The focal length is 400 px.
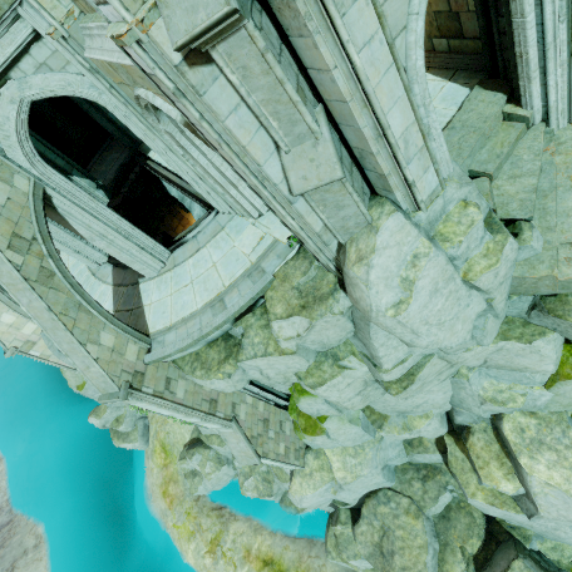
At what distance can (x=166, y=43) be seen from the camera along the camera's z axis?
445 cm

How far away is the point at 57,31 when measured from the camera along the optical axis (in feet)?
23.0

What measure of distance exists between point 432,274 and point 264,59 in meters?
4.25

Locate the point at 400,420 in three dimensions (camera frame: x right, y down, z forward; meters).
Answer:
(3.78, 4.48, 14.04)

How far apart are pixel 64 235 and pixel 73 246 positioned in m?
0.56

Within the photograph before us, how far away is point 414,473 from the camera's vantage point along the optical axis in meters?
16.5

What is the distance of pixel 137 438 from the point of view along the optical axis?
28298 mm

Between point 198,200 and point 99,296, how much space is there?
16.2ft

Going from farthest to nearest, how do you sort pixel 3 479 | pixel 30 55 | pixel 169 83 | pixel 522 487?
pixel 3 479, pixel 522 487, pixel 30 55, pixel 169 83

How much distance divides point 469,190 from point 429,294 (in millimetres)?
1982

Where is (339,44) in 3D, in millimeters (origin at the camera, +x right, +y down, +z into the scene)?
(576, -2681, 4384)

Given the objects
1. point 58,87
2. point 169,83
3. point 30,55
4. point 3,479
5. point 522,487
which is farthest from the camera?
point 3,479

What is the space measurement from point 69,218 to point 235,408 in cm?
831

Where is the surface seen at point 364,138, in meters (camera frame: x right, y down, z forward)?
(1.06, -2.05, 5.56)

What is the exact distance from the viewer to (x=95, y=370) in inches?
388

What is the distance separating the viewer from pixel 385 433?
13.9 metres

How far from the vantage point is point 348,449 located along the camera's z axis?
15.9 meters

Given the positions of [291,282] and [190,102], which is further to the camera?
[291,282]

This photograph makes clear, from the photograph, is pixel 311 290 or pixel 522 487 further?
pixel 522 487

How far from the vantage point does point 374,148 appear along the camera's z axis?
5687mm

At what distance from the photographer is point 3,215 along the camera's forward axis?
330 inches

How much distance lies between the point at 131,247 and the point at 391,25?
918 centimetres

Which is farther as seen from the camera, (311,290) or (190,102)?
(311,290)
